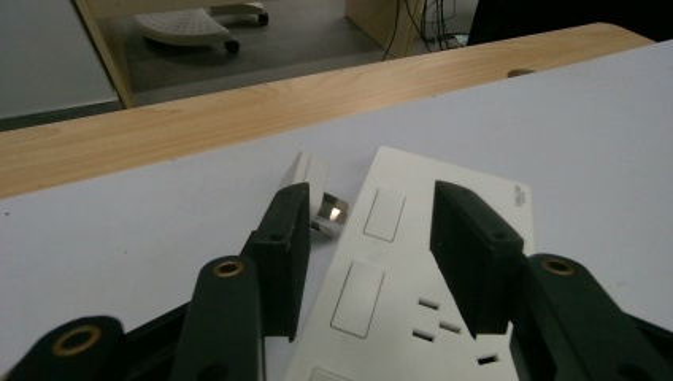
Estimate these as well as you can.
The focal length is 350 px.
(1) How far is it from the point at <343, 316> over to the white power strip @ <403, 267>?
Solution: approx 0.03 m
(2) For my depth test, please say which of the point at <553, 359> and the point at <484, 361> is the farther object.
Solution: Looks like the point at <484, 361>.
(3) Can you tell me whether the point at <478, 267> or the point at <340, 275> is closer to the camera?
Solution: It's the point at <478, 267>.
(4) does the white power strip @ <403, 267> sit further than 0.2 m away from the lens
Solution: No.
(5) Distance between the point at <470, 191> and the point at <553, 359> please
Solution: Roughly 0.04 m in a straight line.
